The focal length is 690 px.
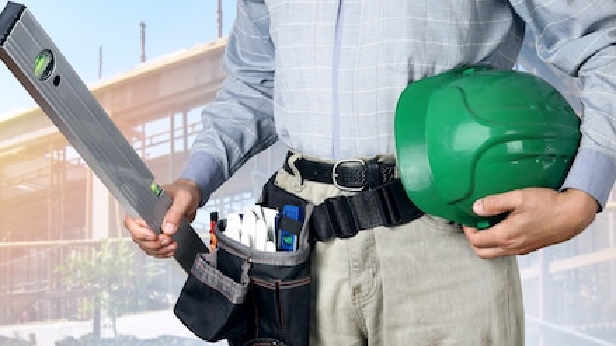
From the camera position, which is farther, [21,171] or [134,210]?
[21,171]

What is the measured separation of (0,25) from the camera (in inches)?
30.0

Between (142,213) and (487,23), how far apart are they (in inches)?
23.2

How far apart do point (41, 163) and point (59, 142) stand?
0.87 meters

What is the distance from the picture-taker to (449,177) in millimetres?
868

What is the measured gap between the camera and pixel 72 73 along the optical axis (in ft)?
2.94

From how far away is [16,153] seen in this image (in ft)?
20.8

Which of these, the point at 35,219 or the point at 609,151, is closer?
the point at 609,151

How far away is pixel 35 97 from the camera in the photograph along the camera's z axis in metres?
0.84

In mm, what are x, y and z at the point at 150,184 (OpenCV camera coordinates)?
(-244, 17, 1066)

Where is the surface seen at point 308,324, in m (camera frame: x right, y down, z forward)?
(0.00, 0.22, 0.98)

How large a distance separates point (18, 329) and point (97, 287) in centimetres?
98

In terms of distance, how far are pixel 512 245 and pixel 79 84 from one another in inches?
23.6

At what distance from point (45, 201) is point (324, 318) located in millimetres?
7350

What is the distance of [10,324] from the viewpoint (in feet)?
20.9

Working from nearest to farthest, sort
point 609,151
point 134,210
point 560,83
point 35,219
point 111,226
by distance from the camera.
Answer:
point 609,151 → point 134,210 → point 560,83 → point 111,226 → point 35,219

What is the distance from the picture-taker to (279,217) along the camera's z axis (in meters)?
1.03

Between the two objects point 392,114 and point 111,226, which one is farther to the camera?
point 111,226

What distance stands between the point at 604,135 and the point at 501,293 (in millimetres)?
257

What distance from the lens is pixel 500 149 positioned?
33.3 inches

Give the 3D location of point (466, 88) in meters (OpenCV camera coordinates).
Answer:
(0.20, -0.11, 0.88)

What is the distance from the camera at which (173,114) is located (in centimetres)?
559

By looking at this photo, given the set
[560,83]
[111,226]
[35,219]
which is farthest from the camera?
[35,219]
